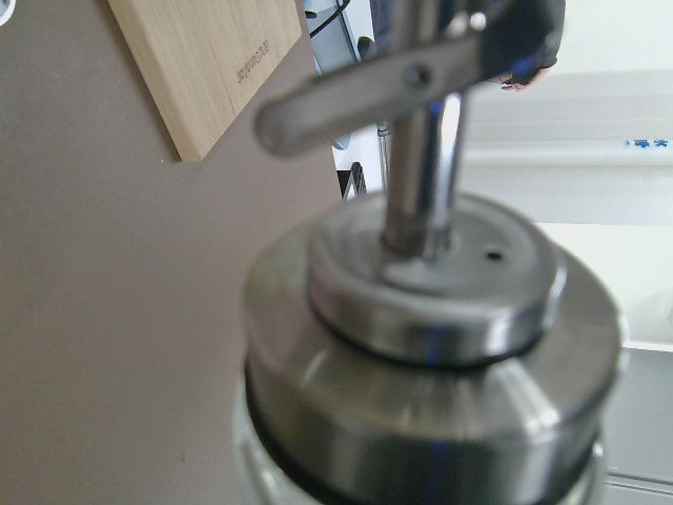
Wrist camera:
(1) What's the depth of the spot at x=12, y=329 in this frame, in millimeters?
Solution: It's about 239 millimeters away.
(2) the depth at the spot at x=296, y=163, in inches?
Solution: Roughly 22.0 inches from the viewpoint.
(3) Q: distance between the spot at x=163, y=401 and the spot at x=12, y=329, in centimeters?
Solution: 13.9 centimeters
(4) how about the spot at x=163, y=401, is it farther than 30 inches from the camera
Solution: No
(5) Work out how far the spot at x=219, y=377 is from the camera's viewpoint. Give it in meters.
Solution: The depth is 0.425 meters.
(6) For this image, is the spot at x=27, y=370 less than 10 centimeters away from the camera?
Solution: No
